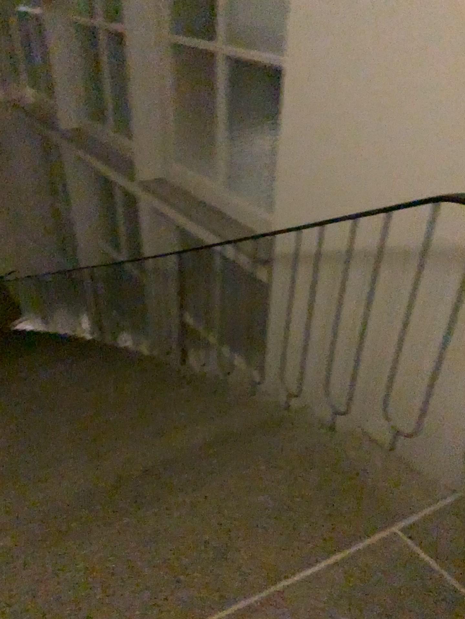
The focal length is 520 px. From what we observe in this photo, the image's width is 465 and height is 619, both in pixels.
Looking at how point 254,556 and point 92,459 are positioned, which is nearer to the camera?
point 254,556

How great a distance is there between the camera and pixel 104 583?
136 centimetres

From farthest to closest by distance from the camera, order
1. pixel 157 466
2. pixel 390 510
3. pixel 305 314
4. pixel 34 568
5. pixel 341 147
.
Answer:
pixel 305 314, pixel 341 147, pixel 157 466, pixel 390 510, pixel 34 568

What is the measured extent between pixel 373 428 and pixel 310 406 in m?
0.31

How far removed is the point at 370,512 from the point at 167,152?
118 inches

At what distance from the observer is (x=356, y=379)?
95.7 inches

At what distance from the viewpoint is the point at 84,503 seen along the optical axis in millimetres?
1751

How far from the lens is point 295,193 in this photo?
2.42m

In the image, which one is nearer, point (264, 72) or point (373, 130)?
point (373, 130)

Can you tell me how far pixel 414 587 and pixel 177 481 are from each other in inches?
31.8

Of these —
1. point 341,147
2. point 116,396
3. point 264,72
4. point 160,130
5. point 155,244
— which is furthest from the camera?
point 155,244

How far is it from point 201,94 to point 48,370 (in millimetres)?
2599

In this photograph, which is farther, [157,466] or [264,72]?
[264,72]

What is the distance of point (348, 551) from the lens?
144cm

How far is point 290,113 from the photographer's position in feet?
7.48

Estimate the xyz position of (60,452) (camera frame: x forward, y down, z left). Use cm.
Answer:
(235, 68, 78)

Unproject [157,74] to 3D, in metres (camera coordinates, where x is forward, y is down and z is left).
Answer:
(3.57, -1.58, 0.51)

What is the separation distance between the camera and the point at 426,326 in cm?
206

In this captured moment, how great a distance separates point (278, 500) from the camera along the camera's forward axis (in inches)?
62.4

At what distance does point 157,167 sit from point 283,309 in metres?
1.77

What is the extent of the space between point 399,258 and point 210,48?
5.78ft

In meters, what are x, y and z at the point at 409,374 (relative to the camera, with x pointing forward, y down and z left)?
(2.19, 0.31, -0.75)

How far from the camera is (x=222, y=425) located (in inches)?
88.2
